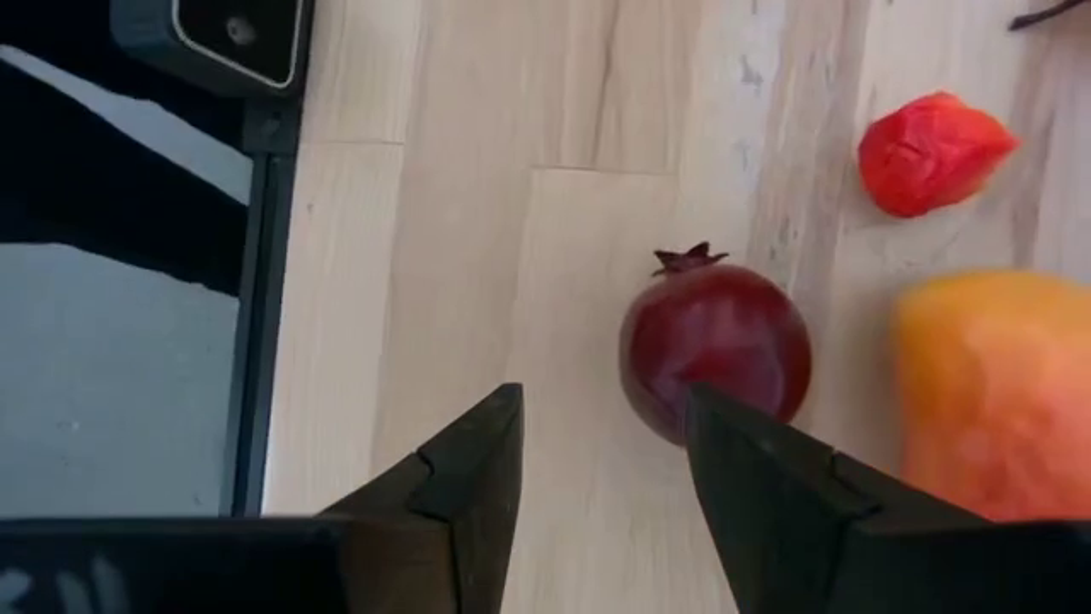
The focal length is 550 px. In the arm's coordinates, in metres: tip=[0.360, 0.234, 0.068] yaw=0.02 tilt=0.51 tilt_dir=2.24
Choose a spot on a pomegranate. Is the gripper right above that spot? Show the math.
Pomegranate: at (713, 330)
Where the gripper would land: (627, 393)
Offset right in the image ~ 0.020 m
Offset up in the image ~ 0.016 m
Image right, in the arm's axes = (cos(yaw), sin(yaw)) = (cos(0.02), sin(0.02)) = (1.000, 0.020)
Image up, in the arm's axes = (-sin(yaw), cos(yaw)) = (-0.020, 1.000)
Move = offset right * image right + offset up * image up = 0.020 * (1.000, 0.020) + 0.016 * (-0.020, 1.000) = (0.020, 0.016) m
Goal = tip + move = (0.360, 0.234) + (0.020, 0.016) = (0.380, 0.250) m
Distance to move = sqrt(0.020**2 + 0.016**2) = 0.026 m
Lined up (within 0.02 m)? 0.026 >= 0.02, so no
